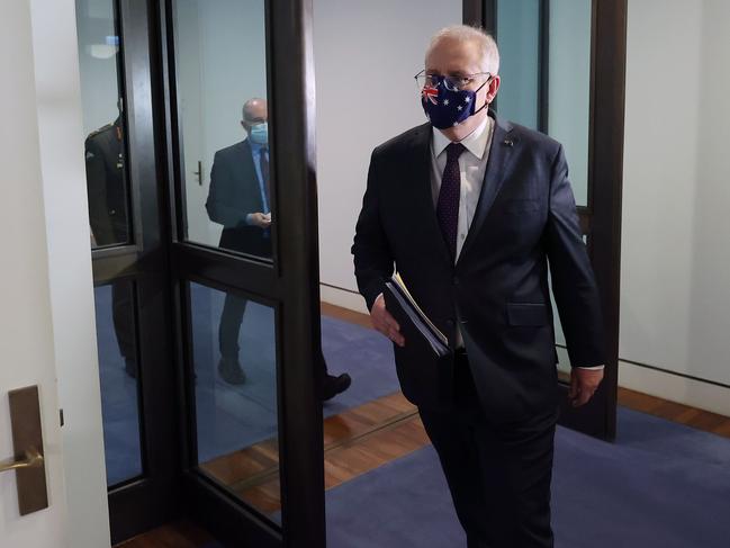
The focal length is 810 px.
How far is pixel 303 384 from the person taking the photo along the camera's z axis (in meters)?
2.01

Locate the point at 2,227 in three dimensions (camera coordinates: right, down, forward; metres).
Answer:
(-0.50, -0.06, 1.13)

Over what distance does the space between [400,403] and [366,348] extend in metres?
0.90

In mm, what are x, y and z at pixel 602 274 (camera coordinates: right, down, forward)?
(882, 0, 3021)

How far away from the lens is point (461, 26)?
179cm

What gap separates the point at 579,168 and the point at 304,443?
1720mm

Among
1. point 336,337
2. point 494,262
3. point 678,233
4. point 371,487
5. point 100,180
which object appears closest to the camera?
point 494,262

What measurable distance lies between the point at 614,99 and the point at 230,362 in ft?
5.40

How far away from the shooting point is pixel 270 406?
2.24 metres

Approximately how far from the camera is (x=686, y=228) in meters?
3.36

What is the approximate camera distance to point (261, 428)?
230 centimetres

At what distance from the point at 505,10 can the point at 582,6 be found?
1.03ft

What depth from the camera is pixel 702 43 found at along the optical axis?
3.19m

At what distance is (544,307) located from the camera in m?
1.76

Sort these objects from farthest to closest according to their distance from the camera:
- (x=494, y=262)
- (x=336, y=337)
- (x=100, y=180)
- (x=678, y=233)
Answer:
(x=336, y=337) > (x=678, y=233) > (x=100, y=180) > (x=494, y=262)

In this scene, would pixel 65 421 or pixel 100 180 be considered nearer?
pixel 65 421

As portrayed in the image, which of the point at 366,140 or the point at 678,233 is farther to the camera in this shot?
the point at 366,140

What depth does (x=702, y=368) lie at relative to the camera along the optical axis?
340 centimetres

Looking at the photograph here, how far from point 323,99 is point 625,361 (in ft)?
9.21

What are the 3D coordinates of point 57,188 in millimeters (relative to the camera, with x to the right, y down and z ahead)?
(-706, -196, 1868)

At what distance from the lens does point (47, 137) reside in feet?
5.90

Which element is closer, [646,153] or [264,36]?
[264,36]

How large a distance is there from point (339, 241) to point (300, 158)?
3609 millimetres
